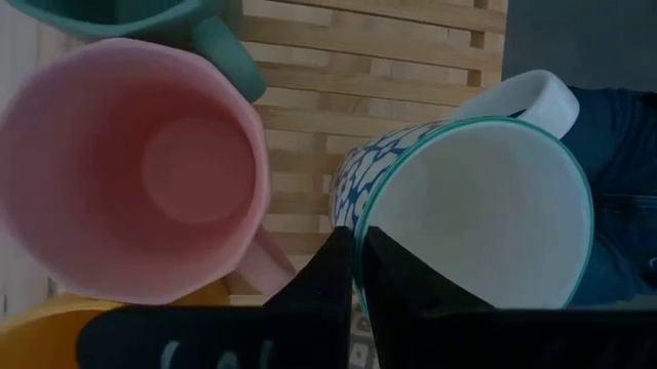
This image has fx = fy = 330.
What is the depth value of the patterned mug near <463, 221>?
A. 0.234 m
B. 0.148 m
B
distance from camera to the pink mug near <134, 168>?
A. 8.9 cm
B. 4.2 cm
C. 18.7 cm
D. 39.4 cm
C
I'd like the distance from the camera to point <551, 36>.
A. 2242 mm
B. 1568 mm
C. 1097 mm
C
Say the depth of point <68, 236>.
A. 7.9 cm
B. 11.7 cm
B
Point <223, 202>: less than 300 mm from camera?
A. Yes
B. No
A
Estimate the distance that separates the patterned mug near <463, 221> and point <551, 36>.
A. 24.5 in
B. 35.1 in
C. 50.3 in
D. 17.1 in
C
